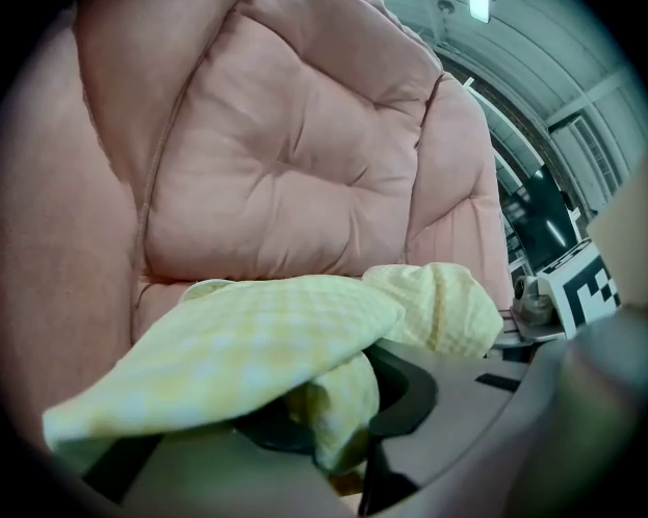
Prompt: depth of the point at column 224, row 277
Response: approx. 14.2 cm

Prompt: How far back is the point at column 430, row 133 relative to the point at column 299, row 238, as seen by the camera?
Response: approx. 3.4 cm

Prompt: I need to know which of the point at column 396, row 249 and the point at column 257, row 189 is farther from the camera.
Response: the point at column 396, row 249

